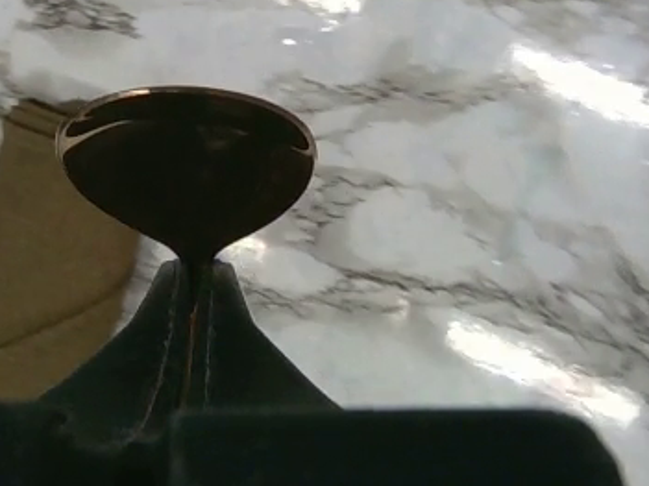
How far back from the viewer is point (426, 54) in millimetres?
342

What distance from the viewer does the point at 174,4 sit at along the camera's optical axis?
356 mm

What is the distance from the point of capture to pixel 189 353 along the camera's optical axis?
0.096 metres

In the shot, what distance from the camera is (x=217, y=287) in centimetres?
12.7

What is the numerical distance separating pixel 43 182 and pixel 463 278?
220 mm

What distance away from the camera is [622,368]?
365 millimetres

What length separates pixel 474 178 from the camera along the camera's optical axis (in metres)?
0.353

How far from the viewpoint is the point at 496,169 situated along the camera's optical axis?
1.150 ft

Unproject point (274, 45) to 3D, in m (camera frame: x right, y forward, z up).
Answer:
(-0.025, 0.353, 0.098)

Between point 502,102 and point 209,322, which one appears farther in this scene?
point 502,102

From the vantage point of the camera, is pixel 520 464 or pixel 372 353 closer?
pixel 520 464

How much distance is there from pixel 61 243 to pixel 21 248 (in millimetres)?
25

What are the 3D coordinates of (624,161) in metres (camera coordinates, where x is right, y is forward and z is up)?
(0.133, 0.340, 0.037)

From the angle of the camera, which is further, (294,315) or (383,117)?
(294,315)

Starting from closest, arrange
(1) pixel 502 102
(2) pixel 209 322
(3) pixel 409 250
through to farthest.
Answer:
1. (2) pixel 209 322
2. (1) pixel 502 102
3. (3) pixel 409 250

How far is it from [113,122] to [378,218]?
0.246 metres

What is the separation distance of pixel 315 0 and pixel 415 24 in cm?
4.9

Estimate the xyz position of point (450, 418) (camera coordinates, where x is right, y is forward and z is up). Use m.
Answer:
(0.006, 0.036, -0.008)

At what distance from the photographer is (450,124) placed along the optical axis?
0.349 m

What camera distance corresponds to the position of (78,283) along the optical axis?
383 millimetres

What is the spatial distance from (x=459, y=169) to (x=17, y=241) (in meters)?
0.234

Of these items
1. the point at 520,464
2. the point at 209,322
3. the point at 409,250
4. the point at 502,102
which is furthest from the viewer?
the point at 409,250

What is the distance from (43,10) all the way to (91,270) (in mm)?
144
